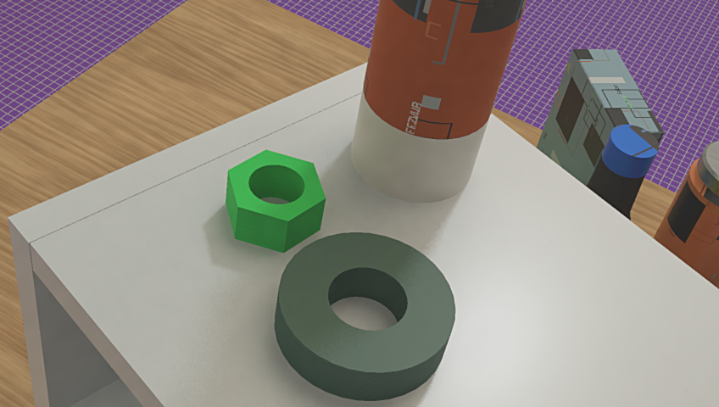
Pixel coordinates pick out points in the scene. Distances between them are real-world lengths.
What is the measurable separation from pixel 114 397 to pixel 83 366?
3.1cm

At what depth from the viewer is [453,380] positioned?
394 millimetres

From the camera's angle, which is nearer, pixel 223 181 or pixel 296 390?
pixel 296 390

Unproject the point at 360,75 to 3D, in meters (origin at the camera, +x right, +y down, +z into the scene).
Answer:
(0.001, -0.068, 0.523)

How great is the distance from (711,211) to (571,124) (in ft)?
0.40

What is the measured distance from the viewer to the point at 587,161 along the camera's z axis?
28.33 inches

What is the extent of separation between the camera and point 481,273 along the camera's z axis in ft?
1.43

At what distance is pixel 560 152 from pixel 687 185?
0.321 feet

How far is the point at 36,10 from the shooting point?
2.35m

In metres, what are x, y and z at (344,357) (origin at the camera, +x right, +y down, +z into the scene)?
(-0.006, 0.058, 0.371)

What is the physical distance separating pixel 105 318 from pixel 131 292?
0.02 meters

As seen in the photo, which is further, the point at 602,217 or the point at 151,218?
the point at 602,217

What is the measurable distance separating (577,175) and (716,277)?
0.15 m

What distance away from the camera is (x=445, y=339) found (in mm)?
384

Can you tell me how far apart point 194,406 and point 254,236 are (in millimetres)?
85

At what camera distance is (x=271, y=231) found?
16.55 inches

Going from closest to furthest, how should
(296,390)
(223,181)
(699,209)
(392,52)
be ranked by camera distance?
(296,390) < (392,52) < (223,181) < (699,209)

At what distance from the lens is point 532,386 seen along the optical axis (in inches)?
15.67

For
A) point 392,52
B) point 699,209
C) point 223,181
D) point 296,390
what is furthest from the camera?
point 699,209

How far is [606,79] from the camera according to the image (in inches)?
28.17

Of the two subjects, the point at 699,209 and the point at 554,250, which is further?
the point at 699,209

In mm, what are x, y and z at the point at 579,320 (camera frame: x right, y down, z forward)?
(95, 50, 427)

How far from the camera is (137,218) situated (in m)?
0.43
